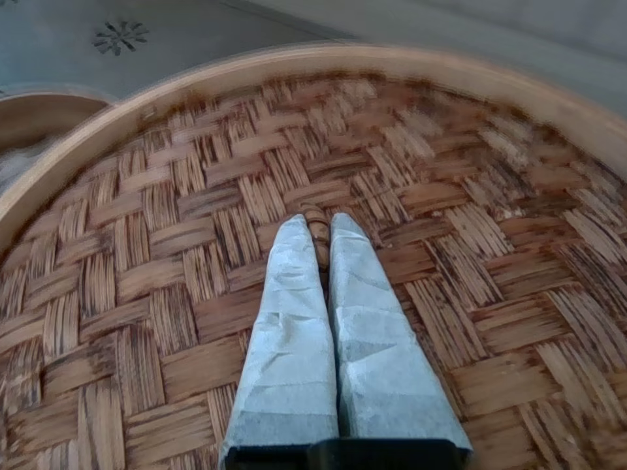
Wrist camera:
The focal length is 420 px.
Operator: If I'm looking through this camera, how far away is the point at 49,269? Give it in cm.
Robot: 16.1 cm, roughly.
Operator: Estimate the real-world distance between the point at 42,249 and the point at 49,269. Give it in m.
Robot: I'd say 0.011 m.
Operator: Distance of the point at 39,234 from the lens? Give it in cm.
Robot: Its depth is about 17.0 cm.
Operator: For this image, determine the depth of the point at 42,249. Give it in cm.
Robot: That's 16.6 cm.
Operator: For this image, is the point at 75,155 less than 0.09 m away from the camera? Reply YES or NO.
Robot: NO.
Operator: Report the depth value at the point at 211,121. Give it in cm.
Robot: About 20.3 cm from the camera.
